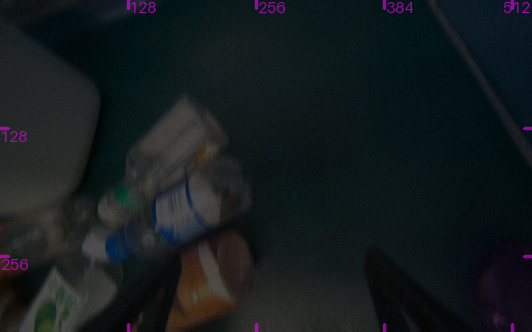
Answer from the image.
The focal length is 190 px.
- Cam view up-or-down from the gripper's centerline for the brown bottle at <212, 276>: down
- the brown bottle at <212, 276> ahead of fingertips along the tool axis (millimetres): 28
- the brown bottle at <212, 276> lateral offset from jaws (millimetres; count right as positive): -42
